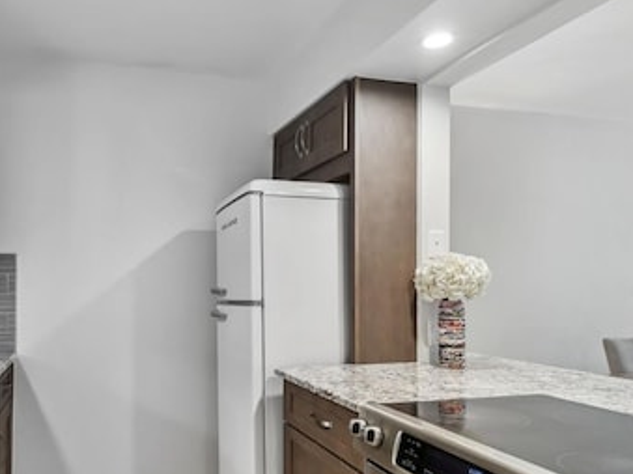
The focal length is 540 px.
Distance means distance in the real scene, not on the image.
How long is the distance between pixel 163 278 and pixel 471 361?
5.23 feet

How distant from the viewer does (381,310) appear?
2.29 metres

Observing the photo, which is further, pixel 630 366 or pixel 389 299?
pixel 630 366

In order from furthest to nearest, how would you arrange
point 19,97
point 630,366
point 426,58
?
1. point 630,366
2. point 19,97
3. point 426,58

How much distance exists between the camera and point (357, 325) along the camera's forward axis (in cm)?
224

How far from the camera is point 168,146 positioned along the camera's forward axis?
9.63 feet

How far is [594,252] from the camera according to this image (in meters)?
4.13

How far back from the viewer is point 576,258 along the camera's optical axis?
405 centimetres

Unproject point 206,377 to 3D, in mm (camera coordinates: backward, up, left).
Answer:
(-2868, -786, 620)

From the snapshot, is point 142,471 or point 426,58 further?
point 142,471

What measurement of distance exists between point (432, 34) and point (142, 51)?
147cm

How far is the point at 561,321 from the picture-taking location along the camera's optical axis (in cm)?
393

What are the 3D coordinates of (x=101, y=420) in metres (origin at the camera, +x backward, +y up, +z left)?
(-2.63, -0.97, 1.14)

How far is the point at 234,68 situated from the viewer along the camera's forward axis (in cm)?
300

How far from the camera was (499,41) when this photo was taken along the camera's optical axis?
210 cm

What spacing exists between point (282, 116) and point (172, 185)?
70 cm

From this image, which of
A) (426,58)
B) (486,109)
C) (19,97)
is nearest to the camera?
(426,58)

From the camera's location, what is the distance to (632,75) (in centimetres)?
350

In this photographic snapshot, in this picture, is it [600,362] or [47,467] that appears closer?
[47,467]

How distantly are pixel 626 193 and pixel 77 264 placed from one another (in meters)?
3.83

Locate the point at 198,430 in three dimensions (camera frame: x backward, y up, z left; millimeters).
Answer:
(-2828, -1074, 658)

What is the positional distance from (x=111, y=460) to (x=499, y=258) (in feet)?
8.99

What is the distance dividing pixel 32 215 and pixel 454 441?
2351 millimetres
